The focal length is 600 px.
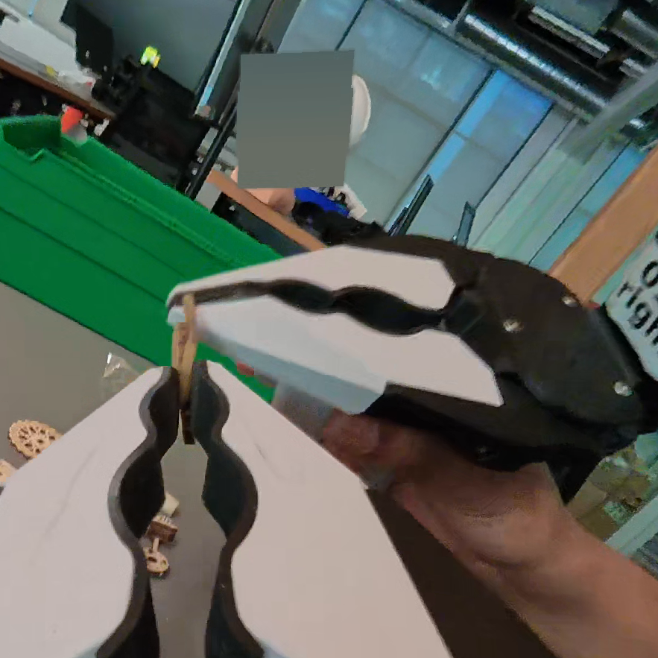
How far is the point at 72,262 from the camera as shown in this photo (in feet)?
1.41

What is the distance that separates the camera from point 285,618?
70 millimetres

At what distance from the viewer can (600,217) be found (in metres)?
2.74

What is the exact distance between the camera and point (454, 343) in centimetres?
20.4

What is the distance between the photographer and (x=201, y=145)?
3.65 m

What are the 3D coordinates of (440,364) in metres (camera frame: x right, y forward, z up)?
(0.031, 0.195, -0.013)

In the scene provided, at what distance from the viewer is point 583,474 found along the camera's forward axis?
1.30 meters

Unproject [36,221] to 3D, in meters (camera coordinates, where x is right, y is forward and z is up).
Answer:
(-0.211, 0.412, 0.077)

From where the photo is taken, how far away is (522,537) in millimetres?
247

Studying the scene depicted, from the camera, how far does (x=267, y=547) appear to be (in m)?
0.08

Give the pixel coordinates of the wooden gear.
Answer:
[185, 382]
